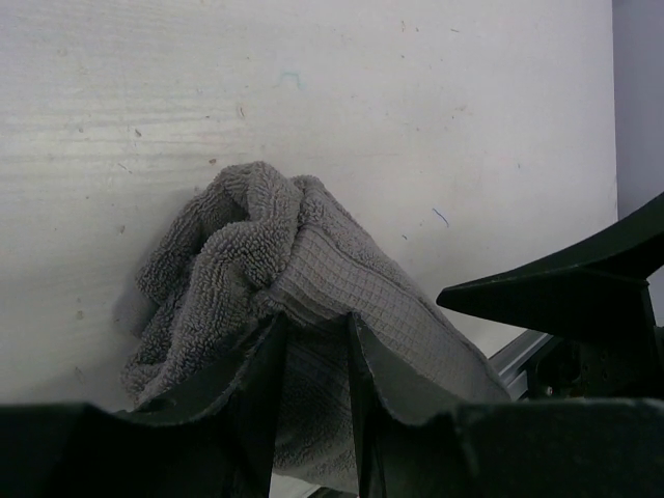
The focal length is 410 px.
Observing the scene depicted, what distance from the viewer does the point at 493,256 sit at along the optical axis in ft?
1.16

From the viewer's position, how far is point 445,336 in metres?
0.17

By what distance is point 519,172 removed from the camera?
38.2 cm

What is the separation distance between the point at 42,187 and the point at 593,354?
25.4cm

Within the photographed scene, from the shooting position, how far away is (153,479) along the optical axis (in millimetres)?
47

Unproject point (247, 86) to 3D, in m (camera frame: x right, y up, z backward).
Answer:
(-0.044, 0.080, -0.195)

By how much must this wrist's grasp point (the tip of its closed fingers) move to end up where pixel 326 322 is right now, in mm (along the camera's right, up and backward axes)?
(4, 0, 4)

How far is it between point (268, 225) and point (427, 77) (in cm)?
21.2

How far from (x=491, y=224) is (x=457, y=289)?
0.16 m

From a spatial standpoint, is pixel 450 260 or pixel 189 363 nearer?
pixel 189 363

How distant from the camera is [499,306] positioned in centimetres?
21.3

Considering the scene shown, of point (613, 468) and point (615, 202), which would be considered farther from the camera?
point (615, 202)

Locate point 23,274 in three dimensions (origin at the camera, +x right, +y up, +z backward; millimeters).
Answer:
(-111, -8, -141)

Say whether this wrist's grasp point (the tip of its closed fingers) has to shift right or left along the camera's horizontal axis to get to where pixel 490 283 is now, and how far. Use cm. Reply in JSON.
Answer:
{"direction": "right", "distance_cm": 8.4}

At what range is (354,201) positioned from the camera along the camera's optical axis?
0.24m

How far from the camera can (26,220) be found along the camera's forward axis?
0.14m

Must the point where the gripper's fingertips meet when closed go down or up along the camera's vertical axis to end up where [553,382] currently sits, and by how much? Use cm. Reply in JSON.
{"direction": "down", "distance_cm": 11.1}

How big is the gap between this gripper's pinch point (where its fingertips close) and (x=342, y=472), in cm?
6.3

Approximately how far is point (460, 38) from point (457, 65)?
22 mm

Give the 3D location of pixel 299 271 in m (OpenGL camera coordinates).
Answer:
(-0.013, -0.006, -0.136)

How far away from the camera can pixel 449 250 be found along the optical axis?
0.31 metres

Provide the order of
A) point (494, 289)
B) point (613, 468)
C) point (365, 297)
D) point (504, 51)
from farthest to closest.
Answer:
1. point (504, 51)
2. point (494, 289)
3. point (365, 297)
4. point (613, 468)

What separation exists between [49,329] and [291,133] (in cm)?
13.8

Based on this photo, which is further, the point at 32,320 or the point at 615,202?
the point at 615,202

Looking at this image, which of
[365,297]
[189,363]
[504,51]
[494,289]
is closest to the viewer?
[189,363]

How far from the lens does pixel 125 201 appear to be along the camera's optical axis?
161 mm

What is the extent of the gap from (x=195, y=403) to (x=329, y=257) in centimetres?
7.9
